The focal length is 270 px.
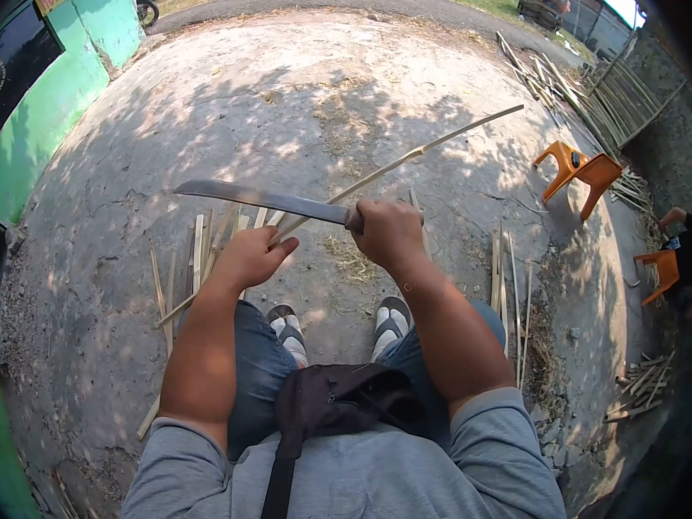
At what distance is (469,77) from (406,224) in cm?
165.3

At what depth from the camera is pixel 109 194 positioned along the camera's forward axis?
78.1 cm

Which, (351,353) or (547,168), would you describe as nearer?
(351,353)

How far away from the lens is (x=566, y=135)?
1251 mm

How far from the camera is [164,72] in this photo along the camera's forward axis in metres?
1.209

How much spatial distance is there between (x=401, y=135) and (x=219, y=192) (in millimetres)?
920

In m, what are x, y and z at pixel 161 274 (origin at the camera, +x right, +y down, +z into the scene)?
(-0.595, 0.048, 0.711)

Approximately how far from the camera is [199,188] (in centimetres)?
35.4

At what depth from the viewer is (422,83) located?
1223mm

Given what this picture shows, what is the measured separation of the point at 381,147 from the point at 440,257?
0.500 metres

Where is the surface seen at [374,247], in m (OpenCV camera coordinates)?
(0.039, -0.017, 0.372)

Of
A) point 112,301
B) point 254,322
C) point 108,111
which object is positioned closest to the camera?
point 254,322

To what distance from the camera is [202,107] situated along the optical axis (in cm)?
103.0

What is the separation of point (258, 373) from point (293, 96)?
1.206m

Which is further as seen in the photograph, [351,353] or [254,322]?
[351,353]

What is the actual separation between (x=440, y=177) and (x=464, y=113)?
54.5cm

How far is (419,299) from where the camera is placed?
33.7cm

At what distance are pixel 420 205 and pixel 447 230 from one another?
0.433 ft

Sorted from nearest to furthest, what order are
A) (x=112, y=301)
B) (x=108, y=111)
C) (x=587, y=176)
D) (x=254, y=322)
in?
1. (x=254, y=322)
2. (x=112, y=301)
3. (x=587, y=176)
4. (x=108, y=111)

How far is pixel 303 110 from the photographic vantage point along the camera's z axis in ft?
3.434

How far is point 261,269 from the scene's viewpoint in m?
0.343

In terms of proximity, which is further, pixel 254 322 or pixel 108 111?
pixel 108 111

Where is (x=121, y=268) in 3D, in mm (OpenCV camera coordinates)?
(-777, 27, 680)
